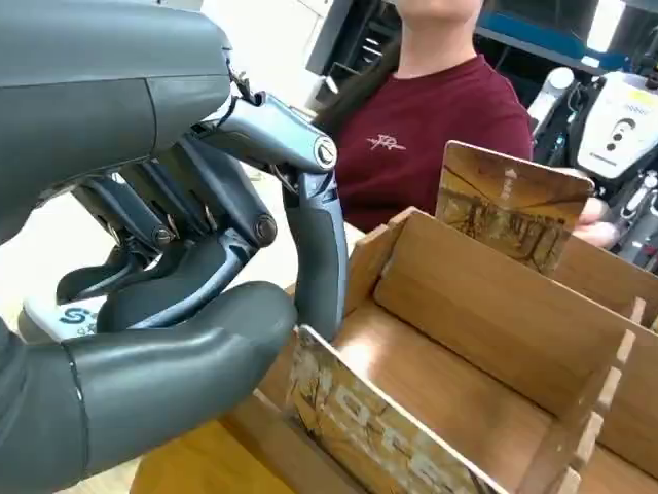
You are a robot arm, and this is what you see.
Prompt: Report the depth value at the spot at pixel (593, 87). No need to be exact.
Response: about 1.5 metres

Prompt: What's the depth to the spot at pixel (551, 145)? No need to be exact.
Response: about 1.6 metres

Prompt: Please tell me the depth of the spot at pixel (542, 118) as seen from the camera. No need to be exact.
Response: about 1.5 metres

